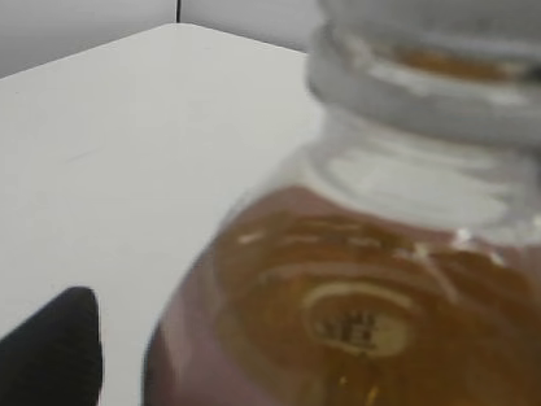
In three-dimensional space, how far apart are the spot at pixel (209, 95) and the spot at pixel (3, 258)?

238 mm

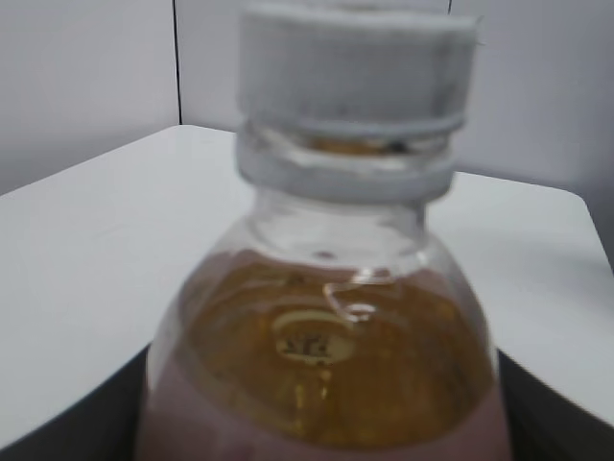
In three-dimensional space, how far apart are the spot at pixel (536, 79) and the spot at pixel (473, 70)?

67 mm

